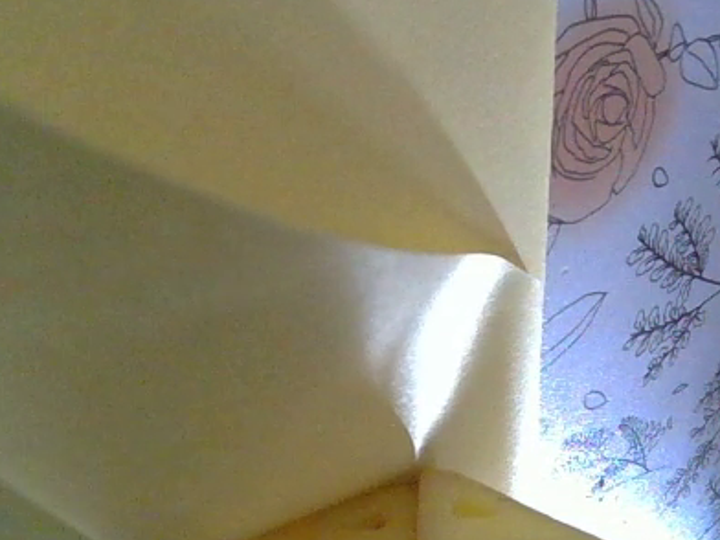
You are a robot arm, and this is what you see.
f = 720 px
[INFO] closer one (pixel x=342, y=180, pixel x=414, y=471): pixel x=342, y=180
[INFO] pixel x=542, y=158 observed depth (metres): 0.081
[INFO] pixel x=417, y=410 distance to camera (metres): 0.084
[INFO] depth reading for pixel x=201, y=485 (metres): 0.069
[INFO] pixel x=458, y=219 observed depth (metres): 0.075
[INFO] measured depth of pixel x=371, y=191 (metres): 0.067
